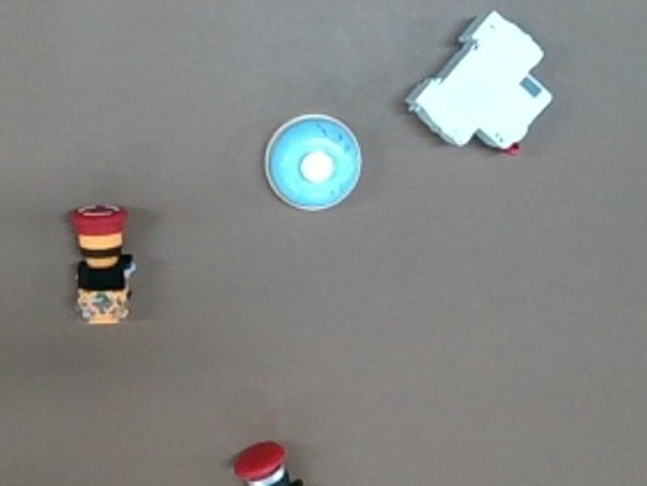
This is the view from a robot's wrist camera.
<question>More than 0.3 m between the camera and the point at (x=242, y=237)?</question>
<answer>yep</answer>
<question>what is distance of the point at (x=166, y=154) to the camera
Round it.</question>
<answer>In camera coordinates, the point at (x=166, y=154) has a depth of 0.60 m.</answer>
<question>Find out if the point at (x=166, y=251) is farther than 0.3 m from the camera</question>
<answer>yep</answer>
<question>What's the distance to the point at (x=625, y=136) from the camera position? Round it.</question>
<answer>Relative to the camera, the point at (x=625, y=136) sits at a depth of 0.63 m.</answer>
